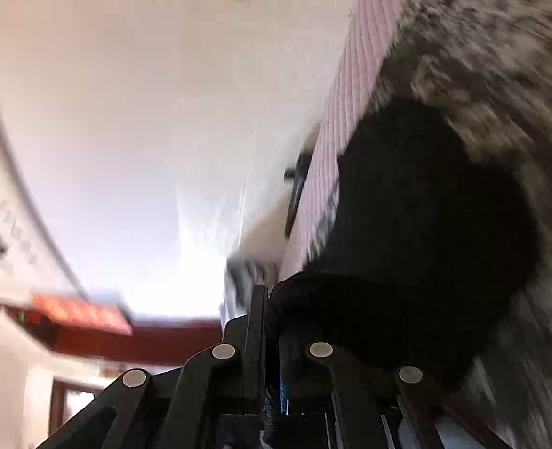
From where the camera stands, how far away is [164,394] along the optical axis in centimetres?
6.4

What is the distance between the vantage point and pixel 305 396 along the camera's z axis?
66mm

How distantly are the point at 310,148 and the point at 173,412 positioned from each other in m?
0.74

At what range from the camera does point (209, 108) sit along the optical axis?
2.022ft

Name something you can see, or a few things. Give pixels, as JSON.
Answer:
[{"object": "pink quilted band", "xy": [366, 56]}]

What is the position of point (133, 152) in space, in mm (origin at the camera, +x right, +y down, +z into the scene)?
(-357, -179, 653)

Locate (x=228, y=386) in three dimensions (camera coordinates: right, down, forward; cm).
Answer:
(-1.3, 4.4, 7.0)

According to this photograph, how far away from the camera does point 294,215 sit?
0.83 metres

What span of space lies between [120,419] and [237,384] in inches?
1.31

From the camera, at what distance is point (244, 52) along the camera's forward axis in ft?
1.77

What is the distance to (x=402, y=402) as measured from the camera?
0.06 m

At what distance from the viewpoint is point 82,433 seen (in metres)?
0.04

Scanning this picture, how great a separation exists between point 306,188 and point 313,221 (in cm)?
11.0

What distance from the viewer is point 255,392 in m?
0.07
